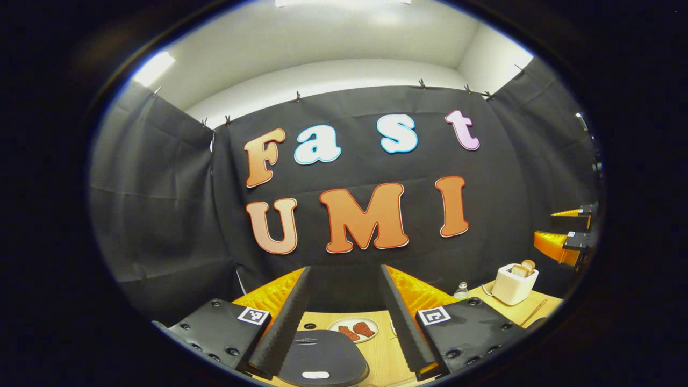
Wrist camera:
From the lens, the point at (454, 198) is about 652 millimetres away.
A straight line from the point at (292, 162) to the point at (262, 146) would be 247 millimetres long.
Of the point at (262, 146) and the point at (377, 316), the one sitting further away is the point at (262, 146).
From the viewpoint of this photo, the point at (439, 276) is 603 millimetres away.
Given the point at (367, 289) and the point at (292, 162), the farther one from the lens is the point at (292, 162).
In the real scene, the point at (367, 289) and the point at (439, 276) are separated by 341 millimetres, point to point.
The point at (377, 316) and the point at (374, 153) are 869 millimetres apart.
